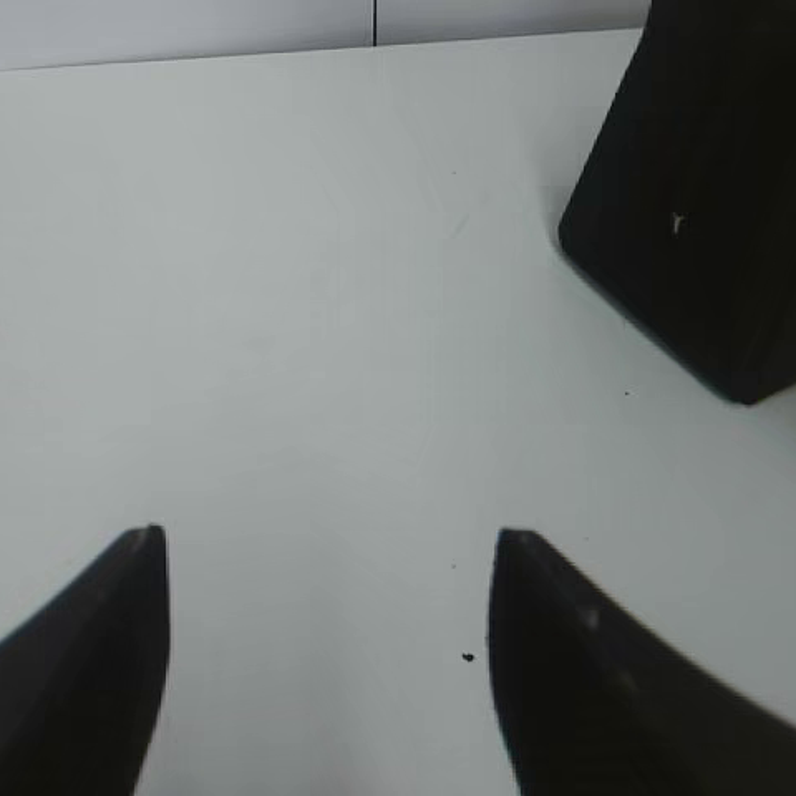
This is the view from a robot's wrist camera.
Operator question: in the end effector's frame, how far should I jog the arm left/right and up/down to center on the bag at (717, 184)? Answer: Right: 17.1 centimeters, then up: 2.5 centimeters
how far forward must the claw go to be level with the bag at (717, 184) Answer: Roughly 26.2 centimeters
